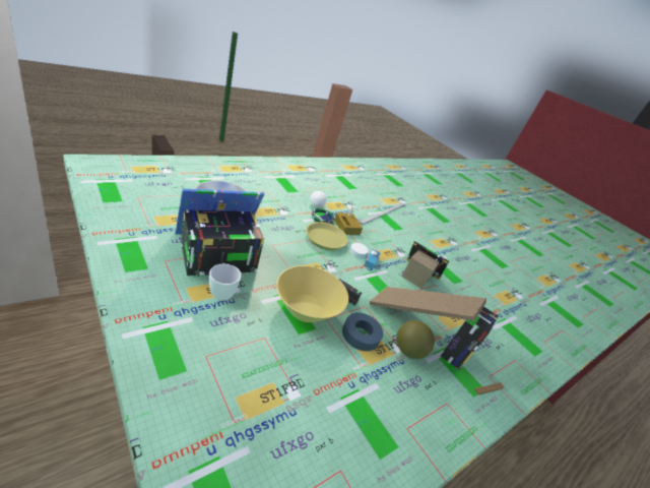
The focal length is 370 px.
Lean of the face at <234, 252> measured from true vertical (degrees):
0
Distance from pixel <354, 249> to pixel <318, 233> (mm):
93
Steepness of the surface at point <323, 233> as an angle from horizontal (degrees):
2
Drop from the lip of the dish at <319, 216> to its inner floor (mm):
9
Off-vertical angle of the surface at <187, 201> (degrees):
23
